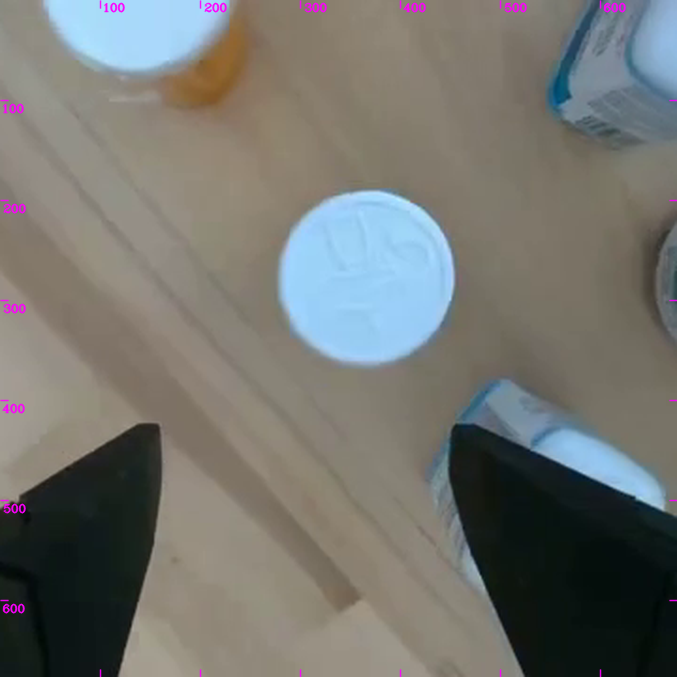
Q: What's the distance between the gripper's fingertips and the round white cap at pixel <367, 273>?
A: The gap from the gripper tips to the round white cap at pixel <367, 273> is around 4.4cm.
